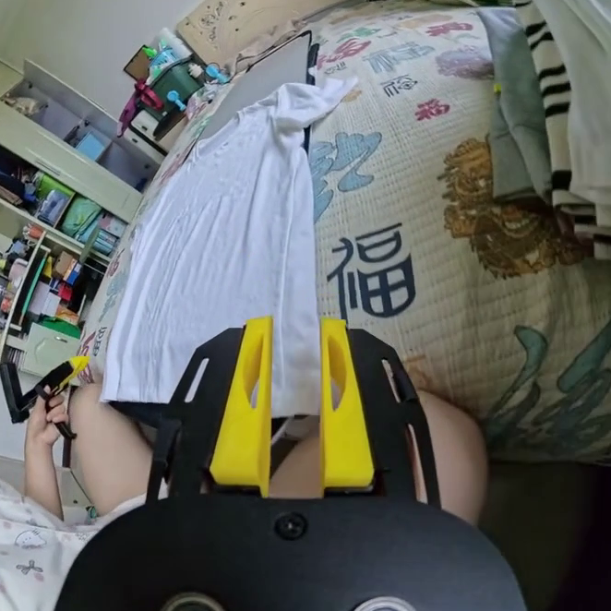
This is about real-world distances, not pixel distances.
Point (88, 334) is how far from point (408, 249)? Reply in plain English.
approx 126.9 cm

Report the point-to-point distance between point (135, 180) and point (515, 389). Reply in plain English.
Just about 523.5 cm.

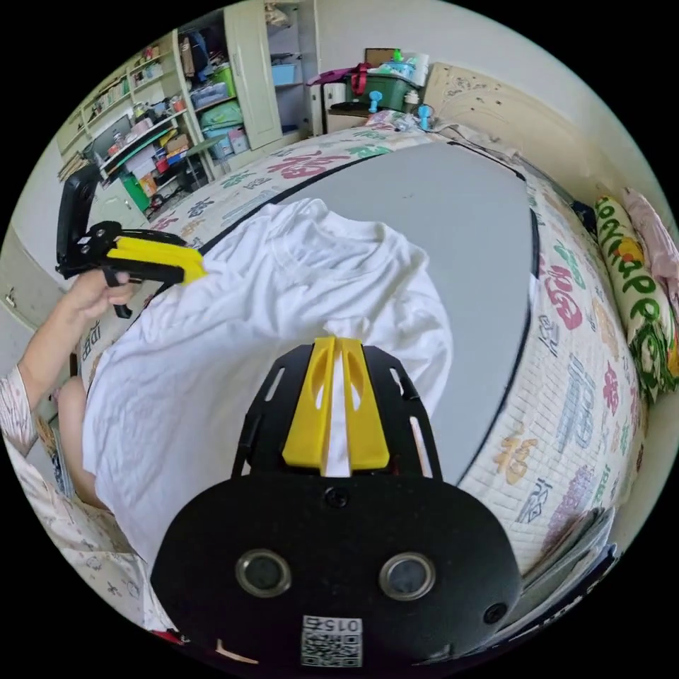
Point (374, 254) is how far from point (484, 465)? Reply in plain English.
approx 40.6 cm

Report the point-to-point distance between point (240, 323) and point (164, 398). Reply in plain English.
Just about 20.1 cm.

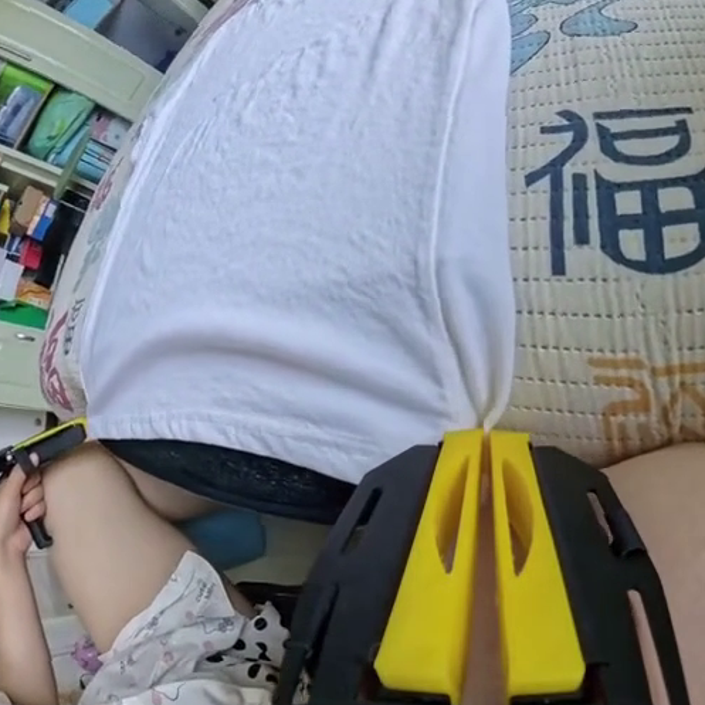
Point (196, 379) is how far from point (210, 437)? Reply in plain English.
approx 6.0 cm

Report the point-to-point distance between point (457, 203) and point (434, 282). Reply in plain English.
Just about 5.6 cm.

